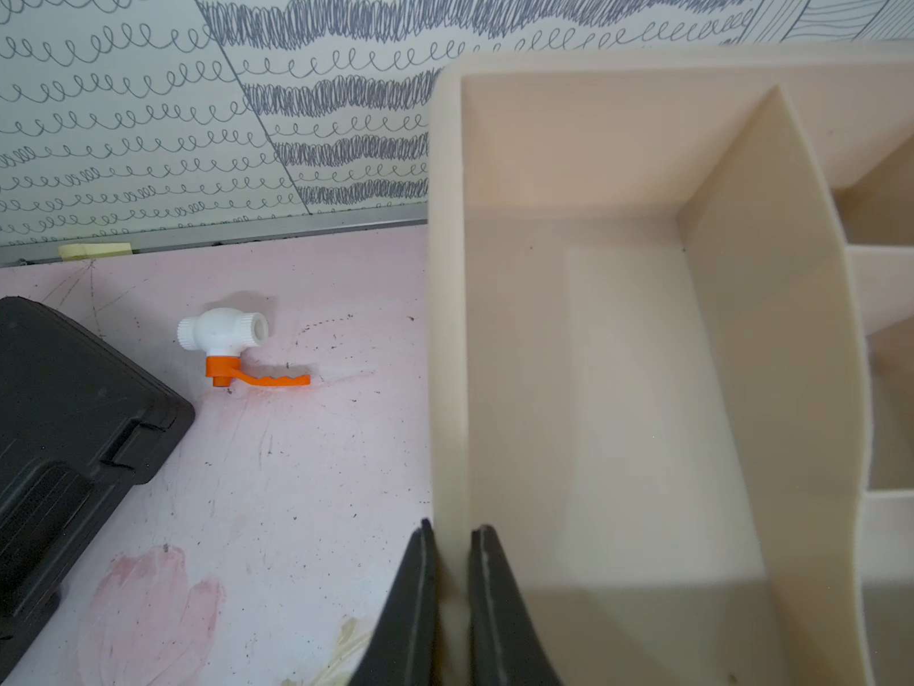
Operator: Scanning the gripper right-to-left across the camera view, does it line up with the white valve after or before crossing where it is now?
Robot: After
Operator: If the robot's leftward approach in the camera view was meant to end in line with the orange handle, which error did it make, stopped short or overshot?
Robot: Stopped short
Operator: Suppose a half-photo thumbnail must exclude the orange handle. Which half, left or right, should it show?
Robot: Right
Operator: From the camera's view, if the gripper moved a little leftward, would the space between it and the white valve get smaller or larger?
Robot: Smaller
